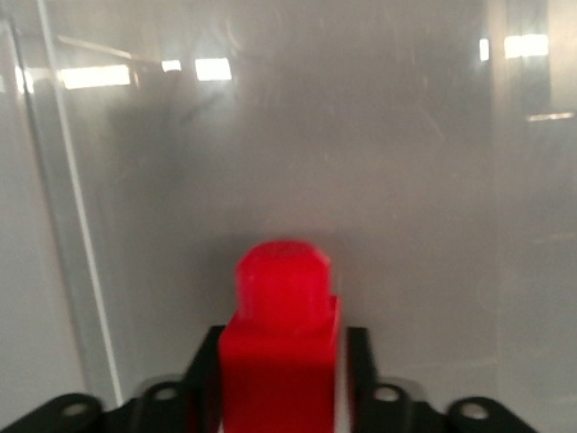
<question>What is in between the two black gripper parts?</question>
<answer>A red block-like object</answer>
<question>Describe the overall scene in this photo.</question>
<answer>A bright red, block-like object with a narrower rounded top sits between two black gripper parts at the bottom of the view. Behind it is a smooth, shiny grey surface with light scratches and bright reflections of lights near the top.</answer>
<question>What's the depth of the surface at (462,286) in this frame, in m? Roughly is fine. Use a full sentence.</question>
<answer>From where the picture was taken, the surface at (462,286) is about 0.16 meters away.</answer>
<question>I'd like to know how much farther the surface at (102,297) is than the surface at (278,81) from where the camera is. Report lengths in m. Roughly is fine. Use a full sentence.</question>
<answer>Measured from the camera, the surface at (102,297) sits behind the surface at (278,81) by 0.03 meters.</answer>
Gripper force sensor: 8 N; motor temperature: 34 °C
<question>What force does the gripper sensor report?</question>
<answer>8 N</answer>
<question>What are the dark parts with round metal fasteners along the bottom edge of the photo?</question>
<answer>The gripper's fingers or jaws</answer>
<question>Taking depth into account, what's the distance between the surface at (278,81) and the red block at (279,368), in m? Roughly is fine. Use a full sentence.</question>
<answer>As the crow flies, the surface at (278,81) to the red block at (279,368) is 0.08 meters.</answer>
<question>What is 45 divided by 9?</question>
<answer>45 divided by 9 is 5.</answer>
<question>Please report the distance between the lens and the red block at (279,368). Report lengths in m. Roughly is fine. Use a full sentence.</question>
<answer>Judging by eye, the red block at (279,368) is 0.14 meters from the camera.</answer>
